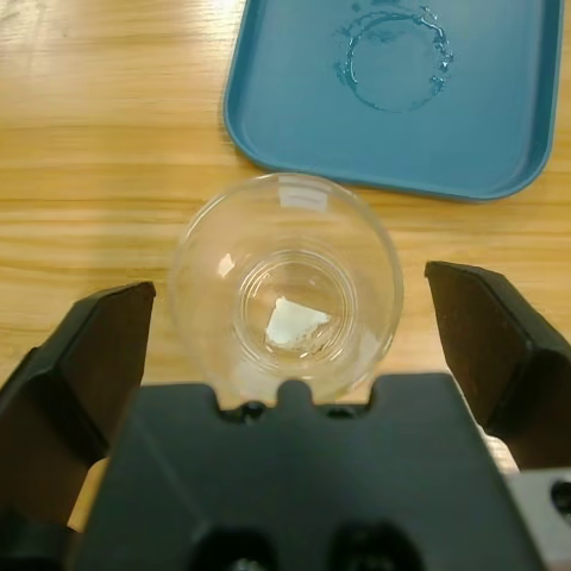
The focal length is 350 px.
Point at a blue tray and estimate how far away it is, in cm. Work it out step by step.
Location: (406, 95)
Edge pixels: (225, 100), (554, 100)
Size in the image = 554 - 225 = 329 px
Actual size ≈ 17.2 cm
Depth = focal length · actual size / size in the image = 350 · 17.2 / 329 = 18.3 cm
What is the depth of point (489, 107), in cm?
18.8
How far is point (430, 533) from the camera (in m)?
0.039
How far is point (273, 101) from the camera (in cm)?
19.8
